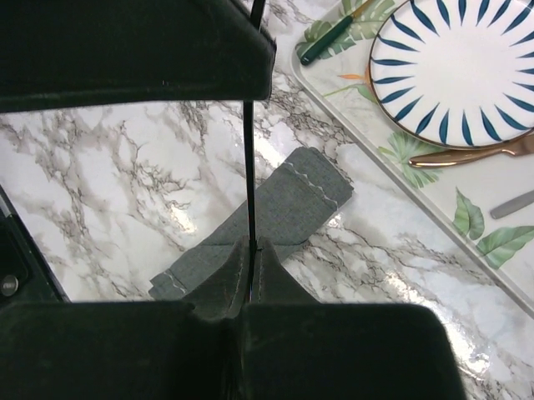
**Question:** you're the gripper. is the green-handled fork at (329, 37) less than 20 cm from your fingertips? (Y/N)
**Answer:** N

